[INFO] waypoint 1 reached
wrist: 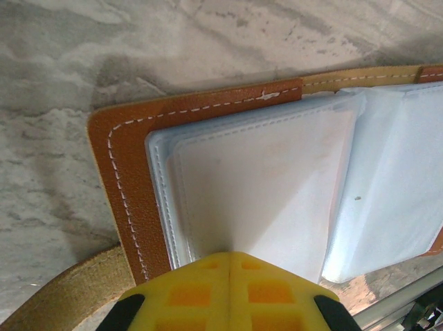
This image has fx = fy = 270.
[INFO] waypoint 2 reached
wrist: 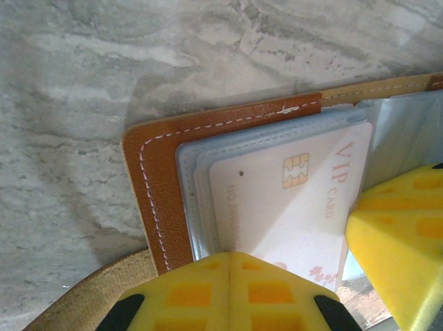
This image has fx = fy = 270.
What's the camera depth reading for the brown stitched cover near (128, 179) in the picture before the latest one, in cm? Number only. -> 6.8
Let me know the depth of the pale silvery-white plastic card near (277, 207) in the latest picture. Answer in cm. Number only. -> 8.7
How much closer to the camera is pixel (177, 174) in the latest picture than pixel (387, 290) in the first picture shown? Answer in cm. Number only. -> 15.4
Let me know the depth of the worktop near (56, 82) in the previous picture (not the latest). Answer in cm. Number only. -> 5.5
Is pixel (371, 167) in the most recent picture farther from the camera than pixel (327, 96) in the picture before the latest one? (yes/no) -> yes
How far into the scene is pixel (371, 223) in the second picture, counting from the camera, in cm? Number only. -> 9.2
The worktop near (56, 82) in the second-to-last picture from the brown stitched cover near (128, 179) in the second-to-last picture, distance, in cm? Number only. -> 2.6
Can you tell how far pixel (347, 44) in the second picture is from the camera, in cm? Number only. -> 7.9
